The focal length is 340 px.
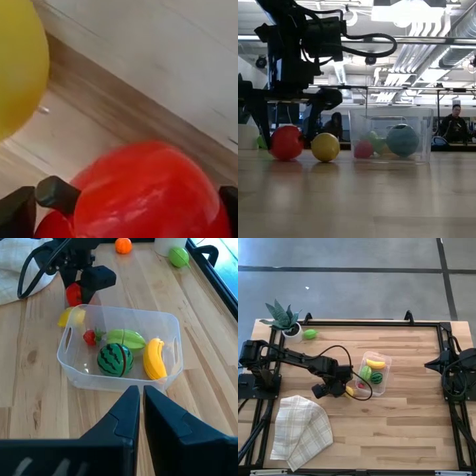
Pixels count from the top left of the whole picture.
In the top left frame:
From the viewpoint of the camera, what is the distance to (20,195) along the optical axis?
0.311ft

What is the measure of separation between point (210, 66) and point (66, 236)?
75mm

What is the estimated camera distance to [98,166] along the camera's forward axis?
0.09 metres

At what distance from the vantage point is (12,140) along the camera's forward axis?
0.410 feet

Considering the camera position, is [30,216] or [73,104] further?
[73,104]

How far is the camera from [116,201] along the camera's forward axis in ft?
0.27

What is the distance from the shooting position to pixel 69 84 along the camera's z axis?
0.12m

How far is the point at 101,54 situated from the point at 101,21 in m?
0.01

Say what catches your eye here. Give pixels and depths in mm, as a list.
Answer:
- dark stem [58, 196]: 85 mm

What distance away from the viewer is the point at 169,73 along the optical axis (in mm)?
122

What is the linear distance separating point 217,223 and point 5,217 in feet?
0.17

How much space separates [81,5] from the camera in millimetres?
120

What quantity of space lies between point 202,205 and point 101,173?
0.03 meters

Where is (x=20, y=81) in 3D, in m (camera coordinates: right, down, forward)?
(-0.026, -0.010, 0.089)

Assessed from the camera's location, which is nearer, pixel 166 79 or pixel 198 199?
pixel 198 199

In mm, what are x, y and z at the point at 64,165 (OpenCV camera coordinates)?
(-20, 17, 126)

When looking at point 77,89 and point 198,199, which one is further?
point 77,89

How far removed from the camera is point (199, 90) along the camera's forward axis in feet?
0.40
